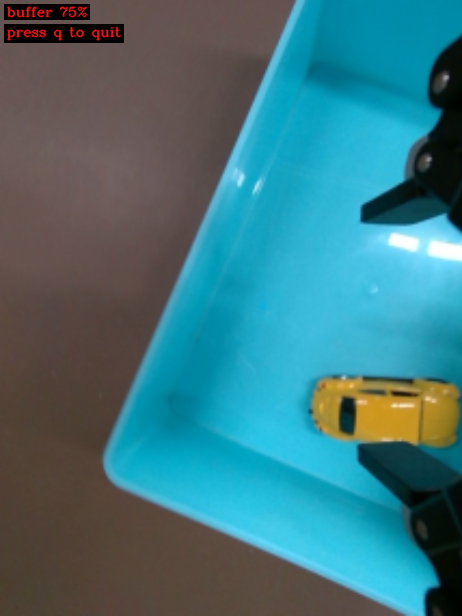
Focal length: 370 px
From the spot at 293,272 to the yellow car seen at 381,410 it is 4.6 inches.
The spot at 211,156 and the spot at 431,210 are 8.0 inches apart.
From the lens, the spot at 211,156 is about 11.4 inches away.
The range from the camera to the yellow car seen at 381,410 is 10.1 inches.
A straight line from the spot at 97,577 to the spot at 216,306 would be 9.5 inches long.
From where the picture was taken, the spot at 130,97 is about 11.5 inches away.
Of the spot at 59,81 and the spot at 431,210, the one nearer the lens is the spot at 431,210.
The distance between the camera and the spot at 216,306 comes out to 11.5 inches.
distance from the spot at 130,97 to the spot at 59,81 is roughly 2.3 inches
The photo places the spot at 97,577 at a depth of 11.8 inches.
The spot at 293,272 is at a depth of 11.4 inches.
